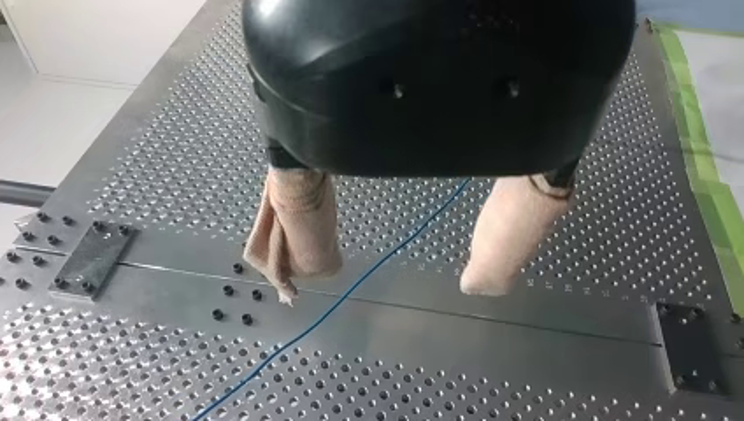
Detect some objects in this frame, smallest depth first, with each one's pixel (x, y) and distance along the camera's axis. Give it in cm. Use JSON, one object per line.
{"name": "metal plate", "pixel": [85, 272], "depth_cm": 56.2}
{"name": "green tape", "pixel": [723, 221], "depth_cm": 65.5}

